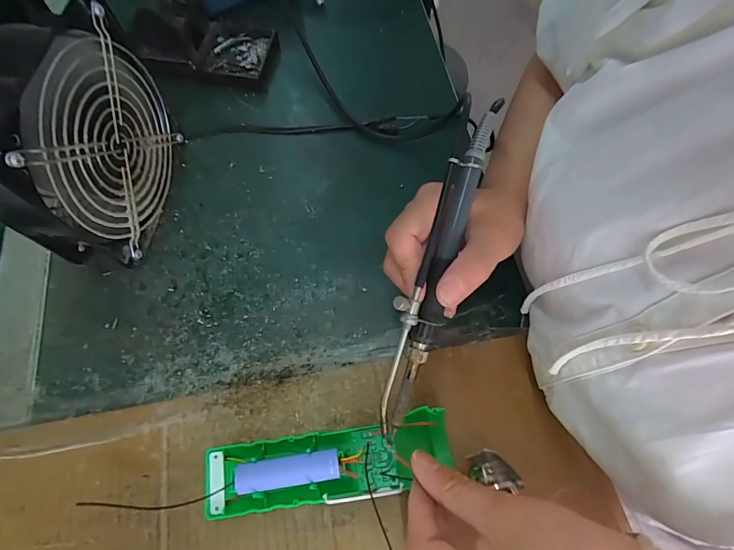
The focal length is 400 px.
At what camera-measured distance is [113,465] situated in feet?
0.88

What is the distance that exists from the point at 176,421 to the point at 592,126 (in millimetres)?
327

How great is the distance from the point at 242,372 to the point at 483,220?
0.21 metres

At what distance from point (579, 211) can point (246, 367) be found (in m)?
0.25

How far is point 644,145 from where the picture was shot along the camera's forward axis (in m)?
0.20

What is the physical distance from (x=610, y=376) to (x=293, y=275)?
0.23 metres

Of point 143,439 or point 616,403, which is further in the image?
point 143,439

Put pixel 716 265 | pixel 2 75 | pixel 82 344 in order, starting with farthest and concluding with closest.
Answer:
pixel 82 344 → pixel 2 75 → pixel 716 265

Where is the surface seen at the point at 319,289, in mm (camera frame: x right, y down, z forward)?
(-39, 12, 330)

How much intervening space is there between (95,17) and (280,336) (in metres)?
0.24

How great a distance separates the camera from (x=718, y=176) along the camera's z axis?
0.17 m

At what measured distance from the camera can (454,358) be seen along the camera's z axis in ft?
1.00

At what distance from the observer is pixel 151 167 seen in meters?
0.32

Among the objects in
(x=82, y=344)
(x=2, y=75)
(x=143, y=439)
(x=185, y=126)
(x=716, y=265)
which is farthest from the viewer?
(x=185, y=126)

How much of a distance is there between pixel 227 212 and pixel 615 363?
30.5 centimetres

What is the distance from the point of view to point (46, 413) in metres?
0.28

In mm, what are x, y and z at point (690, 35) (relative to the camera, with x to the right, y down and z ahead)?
(138, -102, 170)

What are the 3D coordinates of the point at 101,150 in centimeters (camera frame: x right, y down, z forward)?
(-17.5, -8.2, 26.1)

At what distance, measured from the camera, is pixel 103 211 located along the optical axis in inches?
10.81

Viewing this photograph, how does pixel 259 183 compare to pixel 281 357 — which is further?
pixel 259 183

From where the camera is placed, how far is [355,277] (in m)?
0.33

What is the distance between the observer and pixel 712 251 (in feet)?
0.59

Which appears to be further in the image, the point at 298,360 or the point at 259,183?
the point at 259,183
